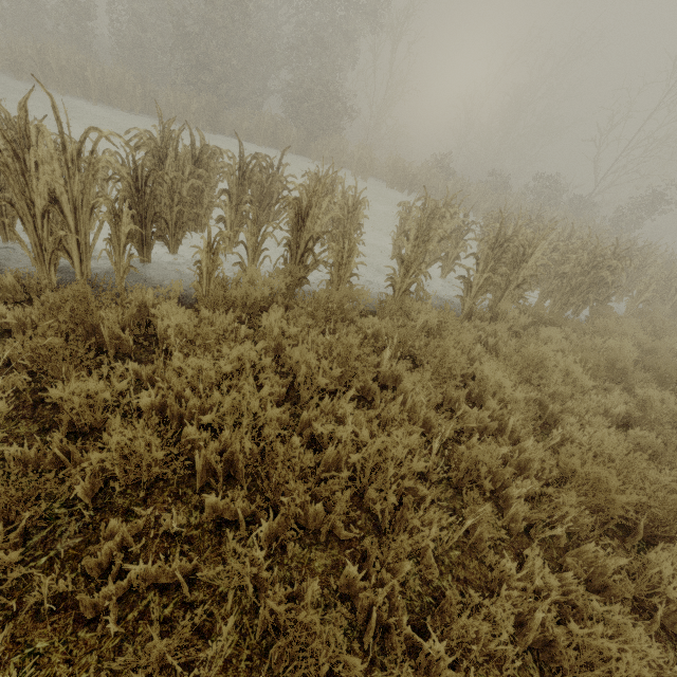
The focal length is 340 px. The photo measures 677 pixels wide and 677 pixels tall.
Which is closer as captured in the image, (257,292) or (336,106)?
(257,292)

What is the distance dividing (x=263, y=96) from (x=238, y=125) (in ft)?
18.0

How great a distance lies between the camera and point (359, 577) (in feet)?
7.31

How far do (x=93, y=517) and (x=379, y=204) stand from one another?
15.8 meters

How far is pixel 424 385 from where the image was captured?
4.09 metres

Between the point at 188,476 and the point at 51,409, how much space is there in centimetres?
133

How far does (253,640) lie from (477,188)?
73.3 feet

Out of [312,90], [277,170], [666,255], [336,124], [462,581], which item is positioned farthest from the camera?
[336,124]

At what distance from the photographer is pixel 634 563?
288 centimetres

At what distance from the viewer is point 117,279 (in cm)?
448

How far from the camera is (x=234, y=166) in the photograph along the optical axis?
6.08 metres

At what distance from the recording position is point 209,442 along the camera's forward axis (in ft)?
8.29

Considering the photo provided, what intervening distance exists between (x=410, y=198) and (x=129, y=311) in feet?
63.3

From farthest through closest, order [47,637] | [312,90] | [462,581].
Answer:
[312,90] → [462,581] → [47,637]

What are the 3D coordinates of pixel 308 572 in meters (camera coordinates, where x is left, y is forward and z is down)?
(0.21, 2.36, 1.63)

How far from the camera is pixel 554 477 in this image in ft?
11.2

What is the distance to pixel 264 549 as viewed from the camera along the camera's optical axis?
2.26 m

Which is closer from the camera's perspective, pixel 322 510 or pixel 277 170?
pixel 322 510

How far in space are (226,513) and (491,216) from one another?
1209cm

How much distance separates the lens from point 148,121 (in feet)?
56.3

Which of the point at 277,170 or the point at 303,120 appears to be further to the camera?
the point at 303,120

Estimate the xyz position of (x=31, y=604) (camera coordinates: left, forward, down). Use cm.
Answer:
(169, 187, 147)

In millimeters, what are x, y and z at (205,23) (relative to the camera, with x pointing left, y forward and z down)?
(6980, 17797, -16546)
